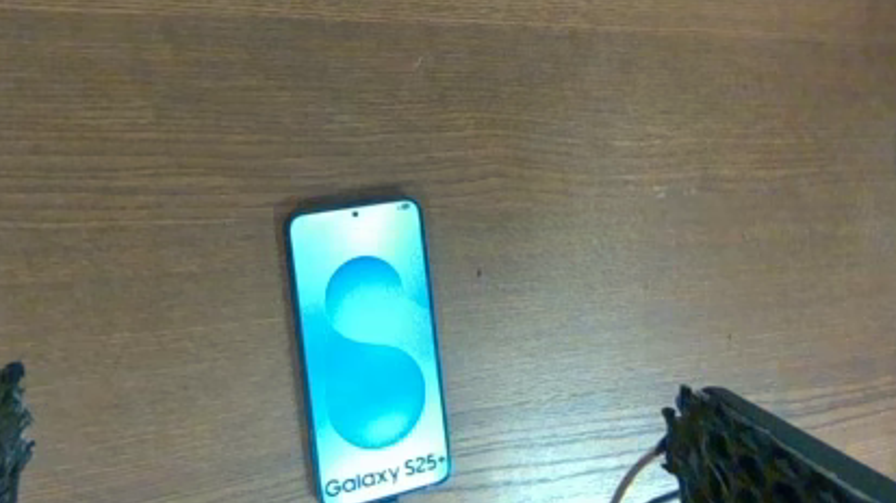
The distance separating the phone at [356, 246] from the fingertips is 277 millimeters.
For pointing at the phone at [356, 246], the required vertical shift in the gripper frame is down.
